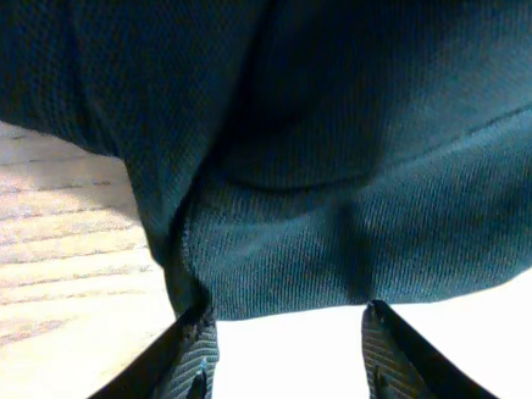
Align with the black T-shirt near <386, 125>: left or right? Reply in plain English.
Compared with the jaws, the black T-shirt near <386, 125> is off to the right.
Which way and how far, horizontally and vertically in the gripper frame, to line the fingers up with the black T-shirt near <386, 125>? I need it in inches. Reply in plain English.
Aligning the claw with the black T-shirt near <386, 125> in the gripper frame takes 0.9 inches right and 1.8 inches up.
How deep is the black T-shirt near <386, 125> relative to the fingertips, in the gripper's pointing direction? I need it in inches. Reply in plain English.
Depth-wise, along the approach, the black T-shirt near <386, 125> lies in front of the fingers by 0.5 inches.
